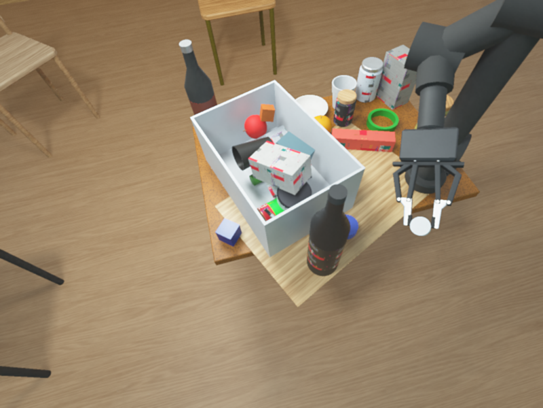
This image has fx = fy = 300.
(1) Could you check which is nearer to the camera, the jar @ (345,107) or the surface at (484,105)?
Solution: The surface at (484,105).
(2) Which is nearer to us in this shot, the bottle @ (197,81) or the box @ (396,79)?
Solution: The bottle.
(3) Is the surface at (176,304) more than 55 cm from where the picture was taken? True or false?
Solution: True.
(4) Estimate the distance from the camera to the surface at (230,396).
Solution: 110.7 cm.
